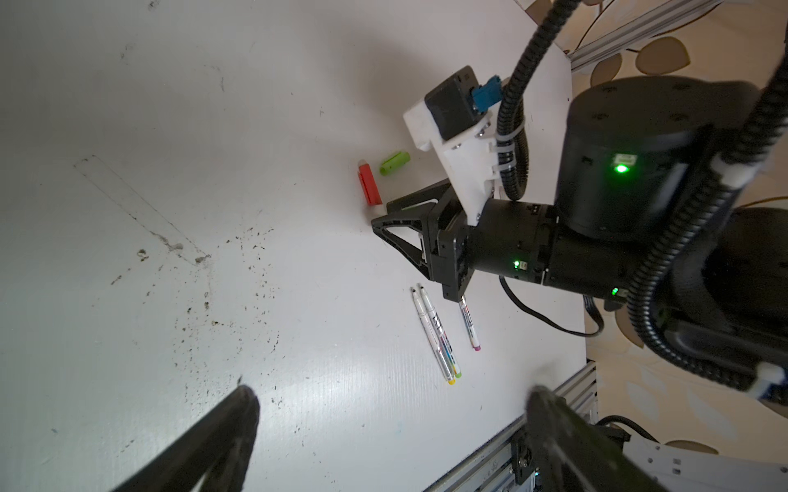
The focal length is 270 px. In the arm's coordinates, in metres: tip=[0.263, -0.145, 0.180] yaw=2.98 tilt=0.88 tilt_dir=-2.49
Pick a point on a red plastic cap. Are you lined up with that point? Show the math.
Red plastic cap: pixel (365, 173)
Where the gripper would land if it went straight down: (263, 333)
Offset right in the picture ≈ 0.087 m
Offset up in the picture ≈ 0.142 m
Picture right, in the arm's axes = (cos(yaw), sin(yaw)) = (cos(2.98), sin(2.98)) = (-0.987, 0.161)
Picture up, in the arm's axes = (-sin(yaw), cos(yaw)) = (-0.161, -0.987)
Move = offset right × picture right + offset up × picture up = 0.087 × (-0.987, 0.161) + 0.142 × (-0.161, -0.987) = (-0.109, -0.126) m
New position = tip + move = (0.263, -0.145) + (-0.109, -0.126) = (0.154, -0.271) m
Length of the move = √((-0.109)² + (-0.126)²) = 0.167 m
Lined up (within 0.02 m)? 0.167 ≥ 0.02, so no
